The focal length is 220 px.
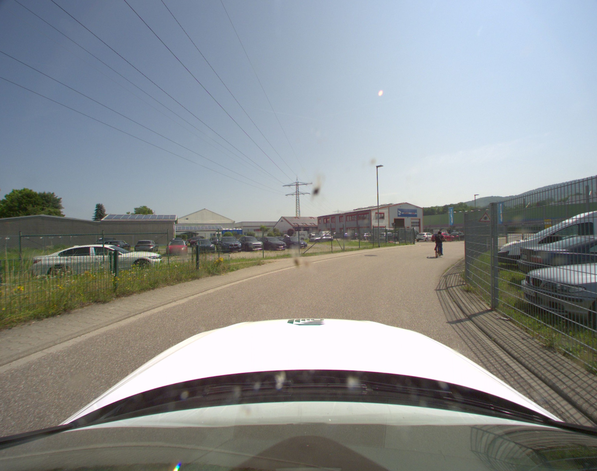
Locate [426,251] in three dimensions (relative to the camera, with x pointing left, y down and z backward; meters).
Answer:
(-9.40, 1.33, -17.00)

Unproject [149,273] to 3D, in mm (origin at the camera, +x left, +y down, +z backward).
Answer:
(4993, 1267, -7297)

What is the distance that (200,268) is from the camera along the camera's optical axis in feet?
26.1

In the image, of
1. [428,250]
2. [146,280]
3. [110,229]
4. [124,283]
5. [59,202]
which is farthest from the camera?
[59,202]

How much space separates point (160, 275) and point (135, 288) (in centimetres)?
88

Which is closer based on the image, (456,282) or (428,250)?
(456,282)

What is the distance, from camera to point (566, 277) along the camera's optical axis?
2.66 metres

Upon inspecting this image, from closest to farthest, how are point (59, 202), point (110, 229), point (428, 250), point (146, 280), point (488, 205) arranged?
point (488, 205) → point (146, 280) → point (428, 250) → point (110, 229) → point (59, 202)

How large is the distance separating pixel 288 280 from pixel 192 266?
3612 millimetres

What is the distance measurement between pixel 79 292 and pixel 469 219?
30.7ft

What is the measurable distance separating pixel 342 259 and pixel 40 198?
8776 centimetres

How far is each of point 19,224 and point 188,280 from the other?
43.5 m

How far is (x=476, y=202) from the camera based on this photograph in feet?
123

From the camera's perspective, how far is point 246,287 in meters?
6.36

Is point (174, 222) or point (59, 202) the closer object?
point (174, 222)

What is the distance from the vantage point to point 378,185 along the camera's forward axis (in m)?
21.1

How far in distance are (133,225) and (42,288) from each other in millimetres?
40413

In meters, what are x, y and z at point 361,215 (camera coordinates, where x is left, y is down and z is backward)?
(-14.53, -4.52, -54.81)

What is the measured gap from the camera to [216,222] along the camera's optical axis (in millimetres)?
79434

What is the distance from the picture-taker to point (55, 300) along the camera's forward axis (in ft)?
14.4

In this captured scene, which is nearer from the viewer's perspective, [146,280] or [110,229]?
[146,280]

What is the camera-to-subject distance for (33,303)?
158 inches

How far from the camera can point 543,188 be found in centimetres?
303
